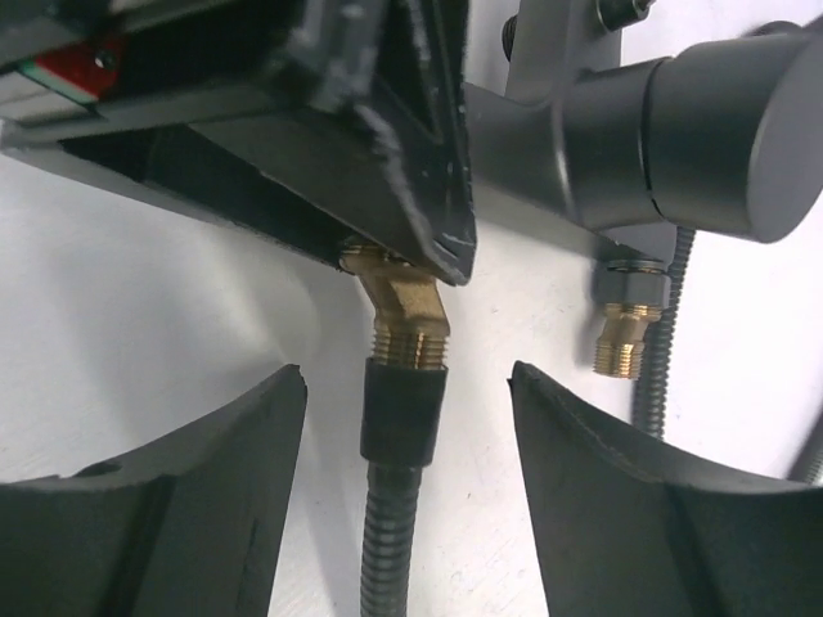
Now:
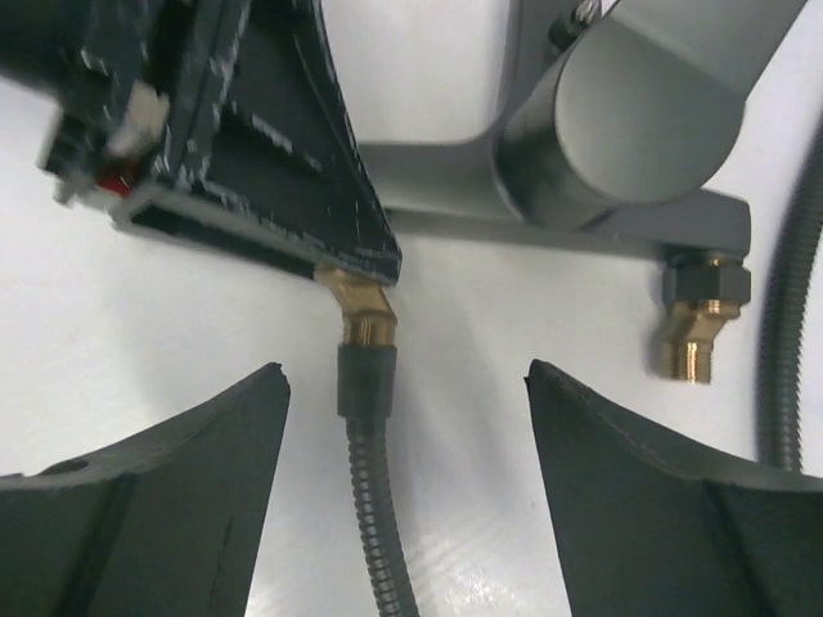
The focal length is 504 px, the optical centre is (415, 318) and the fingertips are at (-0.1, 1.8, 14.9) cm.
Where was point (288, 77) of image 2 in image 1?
out of view
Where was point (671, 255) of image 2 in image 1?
[613, 258]
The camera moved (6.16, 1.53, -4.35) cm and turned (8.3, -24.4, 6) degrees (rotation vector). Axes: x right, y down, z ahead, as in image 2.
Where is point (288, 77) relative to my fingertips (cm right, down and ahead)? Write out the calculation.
In image 1: out of view, so can't triangulate
Depth ≈ 13.8 cm
Right of the camera = (x - centre x) * depth / focal length = (288 - 415) * 13.8 / 504 = -3.5 cm
Down from the camera = (y - centre y) * depth / focal length = (77 - 318) * 13.8 / 504 = -6.6 cm
Offset = (right, down, depth) - fingertips = (-3.5, -6.6, 13.8) - (-0.1, 1.8, 14.9) = (-3.4, -8.4, -1.1) cm
Between the fingers? no
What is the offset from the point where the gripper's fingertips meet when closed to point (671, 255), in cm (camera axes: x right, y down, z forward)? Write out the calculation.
In image 1: (613, 258)
Lens distortion: small
With the camera's turn undone = (613, 258) rotated by (-8.3, 24.4, -6) degrees = (922, 284)
Disparity in x = 922 - 671 = 251 px
Pixels from centre = 922 - 415 = 507 px
Depth = (focal length * move right - pixels from centre * move ahead) / disparity = (504 * 6.16 - 507 * (-4.35)) / 251 = (3104.64 - (-2205.45)) / 251 = 5310.09 / 251 = 21.2 cm
Right of the camera = (x - centre x) * depth / focal length = (671 - 415) * 21.2 / 504 = 10.8 cm
Down from the camera = (y - centre y) * depth / focal length = (255 - 318) * 21.2 / 504 = -2.6 cm
Offset = (right, down, depth) - fingertips = (10.8, -2.6, 21.2) - (-0.1, 1.8, 14.9) = (10.9, -4.4, 6.3) cm
Between the fingers? no
